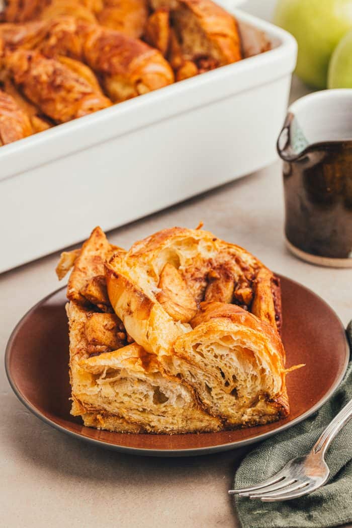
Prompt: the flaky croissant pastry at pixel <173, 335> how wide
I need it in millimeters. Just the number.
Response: 106

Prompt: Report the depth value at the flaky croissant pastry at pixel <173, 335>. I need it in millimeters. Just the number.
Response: 592

